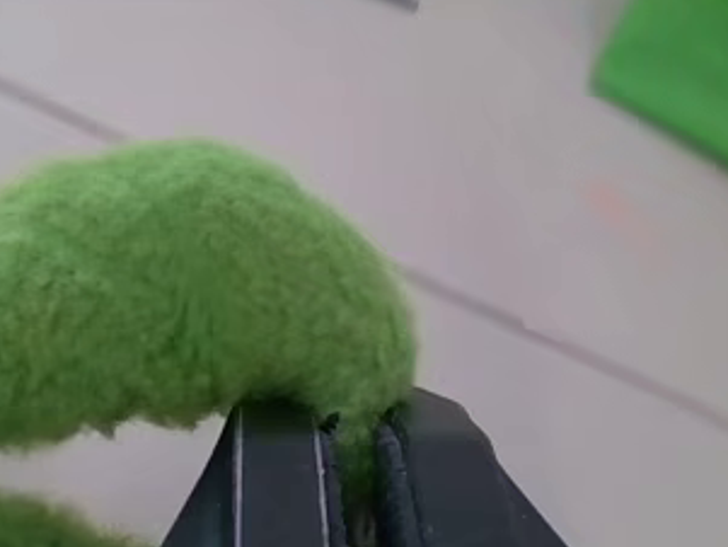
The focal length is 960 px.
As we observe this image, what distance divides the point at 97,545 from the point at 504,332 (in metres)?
0.17

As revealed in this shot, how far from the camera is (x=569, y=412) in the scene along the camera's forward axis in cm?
23.2

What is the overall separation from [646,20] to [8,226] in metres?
0.37

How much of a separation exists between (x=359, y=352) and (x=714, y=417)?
0.19 metres

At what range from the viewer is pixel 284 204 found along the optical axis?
92mm

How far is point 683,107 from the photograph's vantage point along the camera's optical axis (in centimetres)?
38.0

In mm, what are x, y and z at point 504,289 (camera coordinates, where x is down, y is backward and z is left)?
(4, -255, -36)

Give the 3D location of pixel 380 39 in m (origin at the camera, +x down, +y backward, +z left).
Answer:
(-0.077, -0.329, -0.005)

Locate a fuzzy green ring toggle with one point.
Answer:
(83, 308)

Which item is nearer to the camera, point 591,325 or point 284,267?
point 284,267

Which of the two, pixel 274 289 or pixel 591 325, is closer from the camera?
pixel 274 289

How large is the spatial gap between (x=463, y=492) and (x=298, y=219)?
1.22 inches

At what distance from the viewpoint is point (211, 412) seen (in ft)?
0.30

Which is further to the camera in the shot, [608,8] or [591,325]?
[608,8]

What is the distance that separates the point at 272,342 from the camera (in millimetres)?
88

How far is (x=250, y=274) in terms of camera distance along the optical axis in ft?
0.29

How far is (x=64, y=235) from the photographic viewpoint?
0.284 ft

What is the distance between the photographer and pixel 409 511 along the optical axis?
7.4 cm
